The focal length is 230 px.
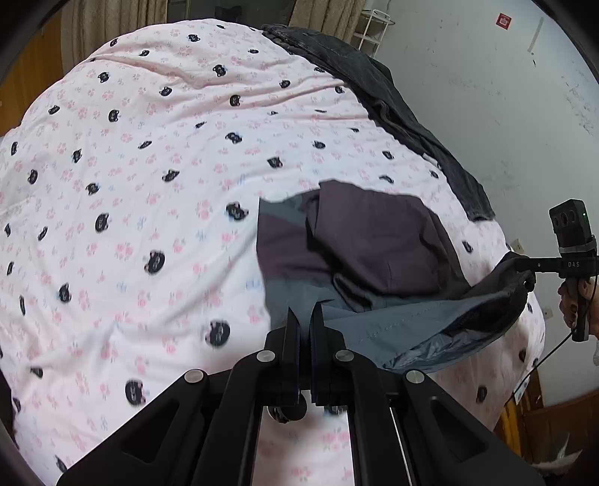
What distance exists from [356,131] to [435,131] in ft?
3.789

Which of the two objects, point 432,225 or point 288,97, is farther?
point 288,97

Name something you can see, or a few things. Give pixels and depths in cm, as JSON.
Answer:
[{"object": "pink cat-print bed", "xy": [150, 187], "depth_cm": 29.8}]

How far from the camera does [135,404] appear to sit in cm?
15.5

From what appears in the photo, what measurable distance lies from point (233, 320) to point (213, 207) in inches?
6.19

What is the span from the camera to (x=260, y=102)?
1.542 feet

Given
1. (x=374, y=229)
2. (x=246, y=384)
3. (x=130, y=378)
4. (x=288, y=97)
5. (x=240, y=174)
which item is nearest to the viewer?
(x=246, y=384)

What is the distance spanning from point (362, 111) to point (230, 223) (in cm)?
52.1

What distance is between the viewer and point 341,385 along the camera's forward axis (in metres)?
0.067

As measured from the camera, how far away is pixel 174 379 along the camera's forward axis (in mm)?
184

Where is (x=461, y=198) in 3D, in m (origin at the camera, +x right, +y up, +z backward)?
(0.400, 0.131, -0.453)

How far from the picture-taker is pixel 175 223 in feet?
0.902

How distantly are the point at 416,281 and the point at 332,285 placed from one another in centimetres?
9.8

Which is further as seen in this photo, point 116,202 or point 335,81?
point 335,81

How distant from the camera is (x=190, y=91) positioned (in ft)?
1.298

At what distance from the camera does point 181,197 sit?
0.972ft

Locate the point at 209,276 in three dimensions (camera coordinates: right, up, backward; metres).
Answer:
(-0.105, -0.029, -0.251)

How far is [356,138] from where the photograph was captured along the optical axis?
1.609ft
